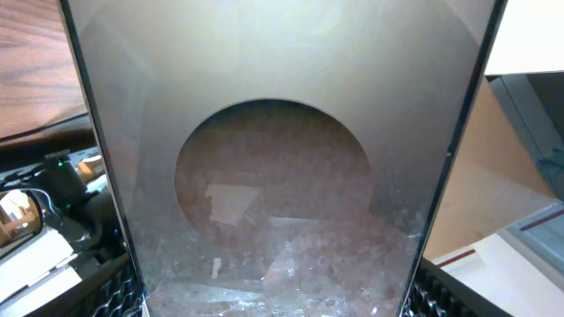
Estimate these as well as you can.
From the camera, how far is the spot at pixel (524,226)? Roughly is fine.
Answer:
2799mm
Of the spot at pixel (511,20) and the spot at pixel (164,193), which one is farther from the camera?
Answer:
the spot at pixel (511,20)
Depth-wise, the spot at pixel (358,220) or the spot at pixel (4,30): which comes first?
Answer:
the spot at pixel (358,220)
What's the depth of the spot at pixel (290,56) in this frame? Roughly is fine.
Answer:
64mm
